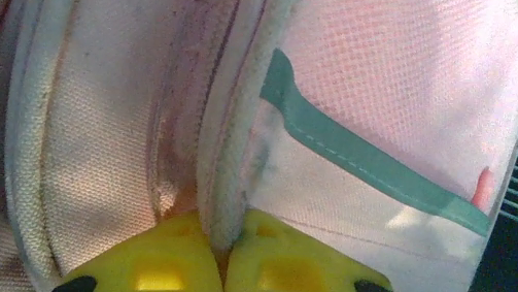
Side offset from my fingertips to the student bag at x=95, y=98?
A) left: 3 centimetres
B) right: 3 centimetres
A)
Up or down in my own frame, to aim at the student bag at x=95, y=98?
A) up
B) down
A)
